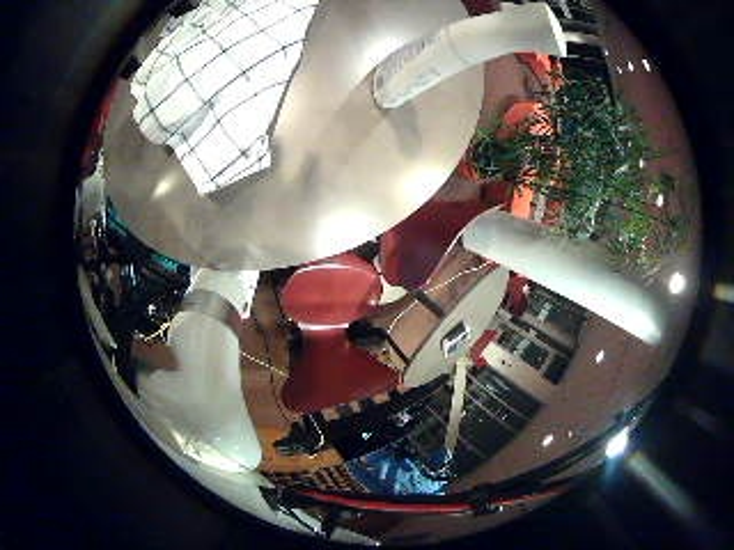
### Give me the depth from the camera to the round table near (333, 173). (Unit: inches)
10 inches.

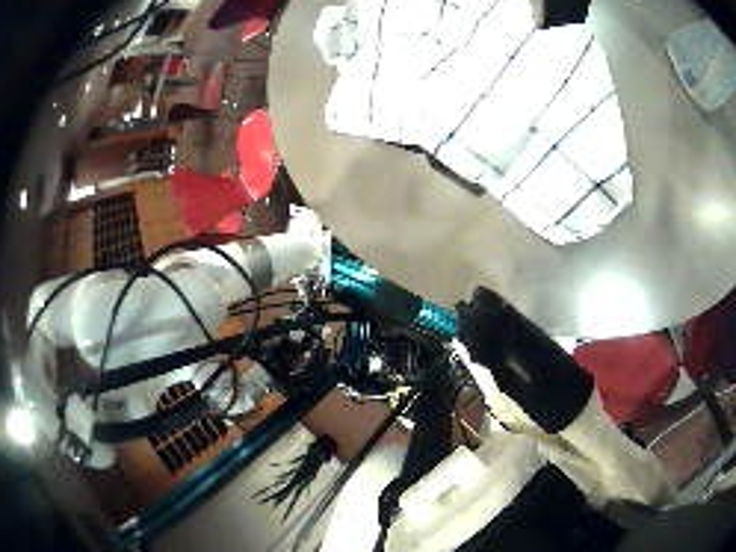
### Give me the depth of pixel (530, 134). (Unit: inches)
6 inches.

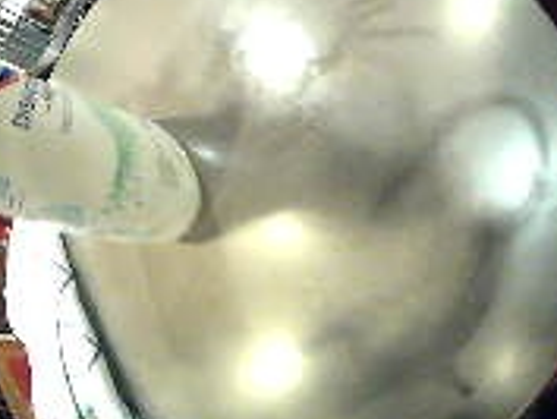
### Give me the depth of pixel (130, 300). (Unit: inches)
6 inches.

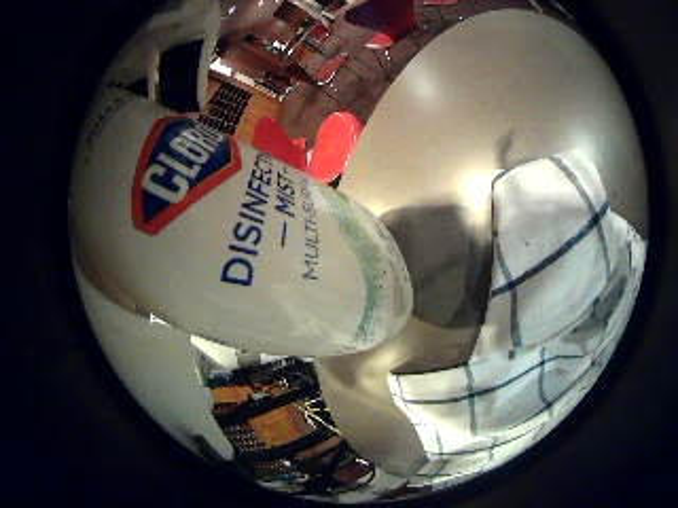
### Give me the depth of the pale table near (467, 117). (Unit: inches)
6 inches.

